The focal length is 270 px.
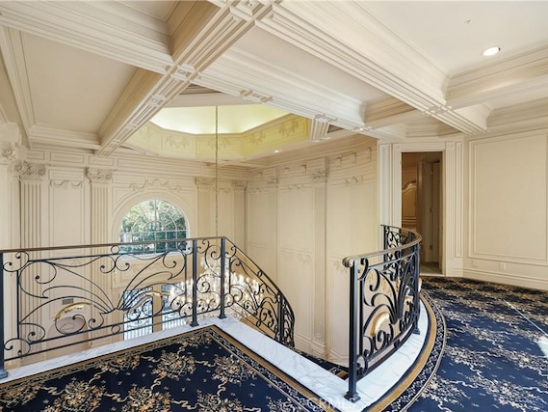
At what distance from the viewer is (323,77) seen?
3.18m

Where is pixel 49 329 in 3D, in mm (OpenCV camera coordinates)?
(-4702, 2582, 5747)

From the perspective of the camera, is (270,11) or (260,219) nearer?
(270,11)

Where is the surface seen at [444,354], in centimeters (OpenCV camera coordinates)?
(147, 128, 237)

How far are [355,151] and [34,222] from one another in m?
6.82

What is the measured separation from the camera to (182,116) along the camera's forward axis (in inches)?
247

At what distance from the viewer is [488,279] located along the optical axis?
4.68 meters

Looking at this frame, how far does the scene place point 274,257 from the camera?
8.12 m

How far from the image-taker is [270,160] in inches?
317

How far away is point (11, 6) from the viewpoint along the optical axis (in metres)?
1.75

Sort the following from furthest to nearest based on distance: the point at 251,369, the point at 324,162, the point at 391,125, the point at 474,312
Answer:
the point at 324,162
the point at 391,125
the point at 474,312
the point at 251,369

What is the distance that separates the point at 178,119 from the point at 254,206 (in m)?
3.59

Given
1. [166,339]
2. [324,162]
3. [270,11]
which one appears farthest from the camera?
[324,162]

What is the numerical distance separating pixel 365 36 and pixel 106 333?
297 inches

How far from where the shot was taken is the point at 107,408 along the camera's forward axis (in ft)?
5.79

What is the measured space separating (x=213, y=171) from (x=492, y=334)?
286 inches

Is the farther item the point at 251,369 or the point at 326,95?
the point at 326,95

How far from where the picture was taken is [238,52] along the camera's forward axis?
8.57 feet

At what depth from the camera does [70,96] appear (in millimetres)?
3613

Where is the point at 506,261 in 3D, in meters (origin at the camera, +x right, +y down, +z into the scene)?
(3.82, 0.92, 4.52)

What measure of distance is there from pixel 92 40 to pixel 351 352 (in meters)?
2.92

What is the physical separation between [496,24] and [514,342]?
2855 millimetres
